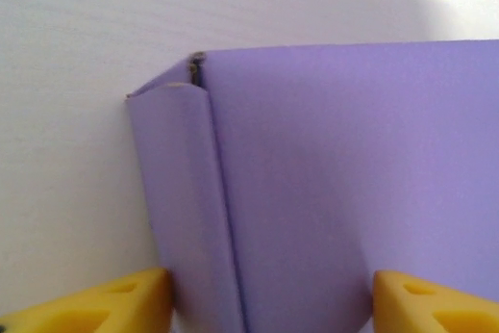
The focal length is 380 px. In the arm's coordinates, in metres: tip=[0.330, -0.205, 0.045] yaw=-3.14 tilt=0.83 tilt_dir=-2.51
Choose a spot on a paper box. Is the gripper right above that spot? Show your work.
Paper box: pixel (370, 207)
Where the gripper would land: (278, 288)
Offset right in the picture ≈ 0.022 m
Offset up in the picture ≈ 0.019 m
Picture right, in the arm's axes = (cos(yaw), sin(yaw)) = (cos(-3.14), sin(-3.14)) = (-1.000, -0.002)
Picture up, in the arm's axes = (-sin(yaw), cos(yaw)) = (0.002, -1.000)
Move = offset right * picture right + offset up * picture up = 0.022 * (-1.000, -0.002) + 0.019 * (0.002, -1.000) = (-0.022, -0.019) m
Goal = tip + move = (0.330, -0.205) + (-0.022, -0.019) = (0.308, -0.224) m
Length of the move = sqrt((-0.022)^2 + (-0.019)^2) = 0.029 m
Lined up (within 0.02 m)? 0.029 >= 0.02, so no
